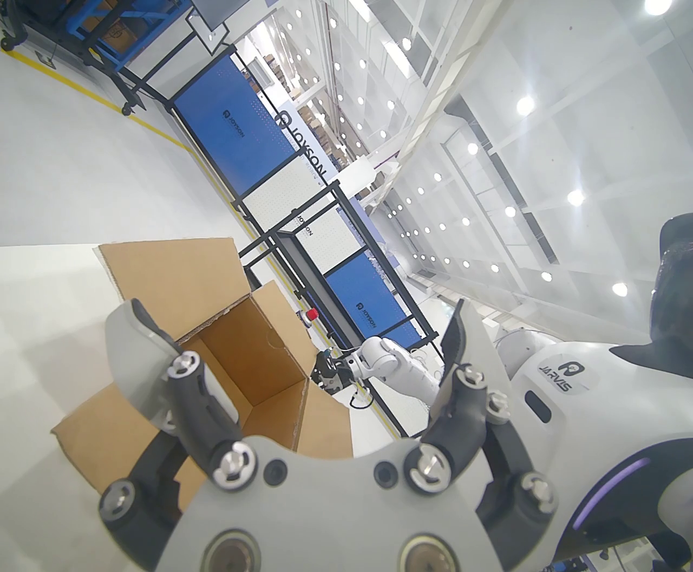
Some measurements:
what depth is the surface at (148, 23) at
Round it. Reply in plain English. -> The surface at (148, 23) has a depth from the camera of 2.2 metres.
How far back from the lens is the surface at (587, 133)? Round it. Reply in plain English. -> The distance from the camera to the surface at (587, 133) is 3.1 metres.
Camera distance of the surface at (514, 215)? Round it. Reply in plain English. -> The camera is separated from the surface at (514, 215) by 5.1 metres.
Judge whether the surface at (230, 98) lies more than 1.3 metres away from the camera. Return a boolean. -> True
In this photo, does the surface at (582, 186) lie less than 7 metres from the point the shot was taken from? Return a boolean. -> True
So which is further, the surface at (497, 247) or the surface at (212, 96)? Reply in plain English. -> Depth comparison of the surface at (497, 247) and the surface at (212, 96): the farther is the surface at (497, 247).
